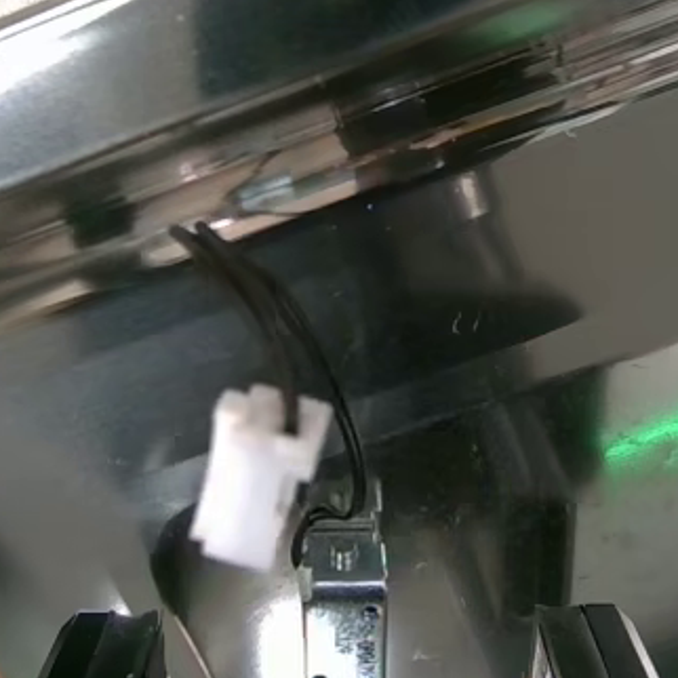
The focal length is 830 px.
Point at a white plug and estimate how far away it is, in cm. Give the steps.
Position in the image: (251, 474)
Endpoints: (209, 463), (296, 487)
Size in pixels = sqrt((296 - 209)^2 + (487 - 463)^2) = 90 px
Real size ≈ 1.1 cm
Distance from the camera = focal length * real size / size in pixels = 830 * 1.1 / 90 = 10.1 cm
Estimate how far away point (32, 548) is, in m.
0.11
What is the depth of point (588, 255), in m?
0.10
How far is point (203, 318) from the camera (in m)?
0.10
